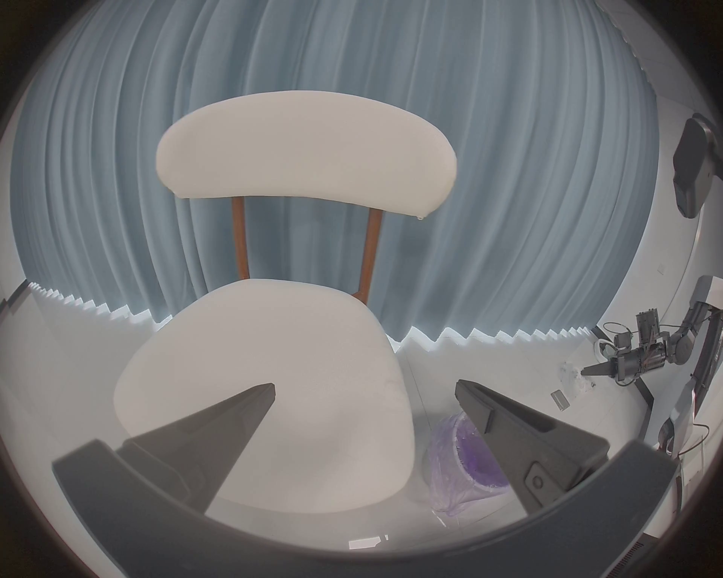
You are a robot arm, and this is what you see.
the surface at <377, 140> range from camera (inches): 10.0
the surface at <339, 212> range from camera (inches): 23.1
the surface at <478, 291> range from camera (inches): 33.3
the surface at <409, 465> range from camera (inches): 6.4
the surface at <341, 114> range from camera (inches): 9.4
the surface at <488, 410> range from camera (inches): 2.4
